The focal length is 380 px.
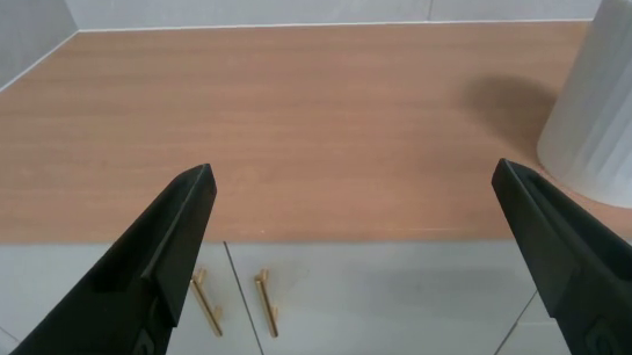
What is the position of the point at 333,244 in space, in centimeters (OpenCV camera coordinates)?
(1.7, 6.6, 37.2)

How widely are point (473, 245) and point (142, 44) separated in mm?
713

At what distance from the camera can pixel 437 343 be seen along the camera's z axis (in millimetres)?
590

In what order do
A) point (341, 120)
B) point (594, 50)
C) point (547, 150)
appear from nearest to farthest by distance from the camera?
1. point (594, 50)
2. point (547, 150)
3. point (341, 120)

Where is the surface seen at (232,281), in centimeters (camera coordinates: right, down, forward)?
(-9.7, 12.0, 43.5)

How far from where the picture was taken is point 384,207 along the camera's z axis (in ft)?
1.303

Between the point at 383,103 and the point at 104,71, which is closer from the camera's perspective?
the point at 383,103

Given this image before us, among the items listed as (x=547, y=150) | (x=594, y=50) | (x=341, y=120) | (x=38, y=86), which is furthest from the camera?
(x=38, y=86)

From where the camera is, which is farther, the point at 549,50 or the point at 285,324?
the point at 549,50

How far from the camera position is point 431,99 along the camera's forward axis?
556mm

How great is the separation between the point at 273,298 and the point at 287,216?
0.137 metres

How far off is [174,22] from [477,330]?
32.29 inches

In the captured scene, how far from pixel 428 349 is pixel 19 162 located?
657mm

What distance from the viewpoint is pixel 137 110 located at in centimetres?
56.6

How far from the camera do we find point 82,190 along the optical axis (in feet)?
1.445

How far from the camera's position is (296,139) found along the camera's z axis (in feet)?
1.618

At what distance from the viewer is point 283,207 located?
404mm

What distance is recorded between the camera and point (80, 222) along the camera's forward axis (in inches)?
15.88

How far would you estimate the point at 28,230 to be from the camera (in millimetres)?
398

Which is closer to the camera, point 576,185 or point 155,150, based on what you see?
point 576,185

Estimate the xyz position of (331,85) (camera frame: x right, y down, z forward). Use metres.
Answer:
(0.024, -0.146, 0.599)

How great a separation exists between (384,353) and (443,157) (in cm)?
36.5

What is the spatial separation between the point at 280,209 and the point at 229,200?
60mm
